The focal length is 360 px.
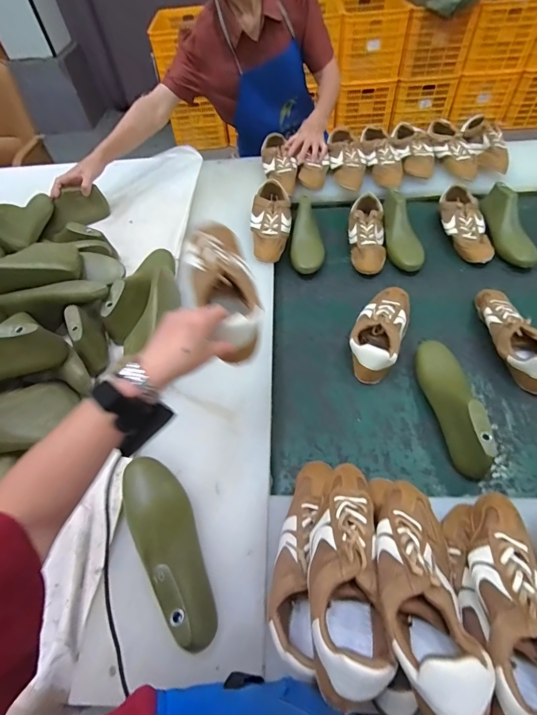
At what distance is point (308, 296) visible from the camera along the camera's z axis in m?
0.867

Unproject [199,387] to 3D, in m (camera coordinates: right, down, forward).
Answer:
(-0.130, 0.057, 0.678)

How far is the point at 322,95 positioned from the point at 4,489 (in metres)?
1.337

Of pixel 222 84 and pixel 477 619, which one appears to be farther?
pixel 222 84

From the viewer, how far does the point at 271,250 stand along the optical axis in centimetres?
88.5

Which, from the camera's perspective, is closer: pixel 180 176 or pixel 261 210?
pixel 261 210

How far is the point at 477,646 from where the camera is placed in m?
0.340

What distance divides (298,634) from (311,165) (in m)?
1.108

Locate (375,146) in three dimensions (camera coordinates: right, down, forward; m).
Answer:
(0.318, -0.626, 1.063)

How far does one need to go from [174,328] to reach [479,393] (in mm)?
604

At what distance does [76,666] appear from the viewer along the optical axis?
0.464 m

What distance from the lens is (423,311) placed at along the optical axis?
2.697 ft

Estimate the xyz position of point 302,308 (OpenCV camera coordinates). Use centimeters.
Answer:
(8.1, -11.7, 84.4)

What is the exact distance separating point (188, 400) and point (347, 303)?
432 millimetres

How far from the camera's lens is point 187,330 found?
40.0 cm

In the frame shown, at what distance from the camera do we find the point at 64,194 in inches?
38.52

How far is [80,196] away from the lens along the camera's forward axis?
39.57 inches

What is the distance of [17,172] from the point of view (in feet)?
4.037

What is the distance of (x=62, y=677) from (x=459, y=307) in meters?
0.948

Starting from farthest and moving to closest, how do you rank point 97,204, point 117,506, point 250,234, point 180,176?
point 180,176 → point 97,204 → point 250,234 → point 117,506

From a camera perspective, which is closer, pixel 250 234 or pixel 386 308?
pixel 386 308

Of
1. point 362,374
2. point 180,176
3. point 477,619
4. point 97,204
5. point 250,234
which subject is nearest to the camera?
point 477,619

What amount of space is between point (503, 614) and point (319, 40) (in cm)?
144.3
